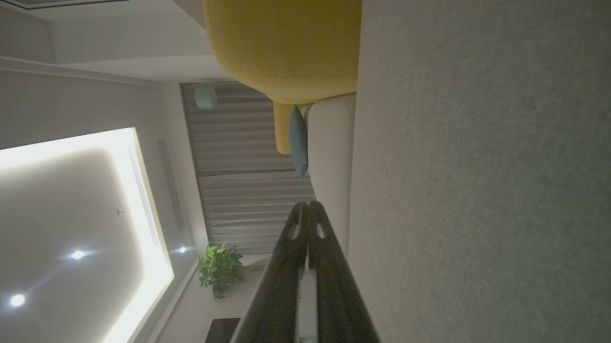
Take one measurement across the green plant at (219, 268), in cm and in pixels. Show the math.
Real size ≈ 69.8 cm
Endpoints: (200, 285), (237, 253)
Size in pixels = √((237 − 200)² + (285 − 253)²) = 49 px
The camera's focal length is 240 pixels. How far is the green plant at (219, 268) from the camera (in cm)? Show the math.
Distance = focal length × real size / size in pixels = 240 × 69.8 / 49 = 341.9 cm
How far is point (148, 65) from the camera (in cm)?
191.3
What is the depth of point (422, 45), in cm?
18.8
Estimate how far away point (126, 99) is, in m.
2.703
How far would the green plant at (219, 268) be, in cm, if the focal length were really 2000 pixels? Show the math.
Distance = focal length × real size / size in pixels = 2000 × 69.8 / 49 = 2849.0 cm
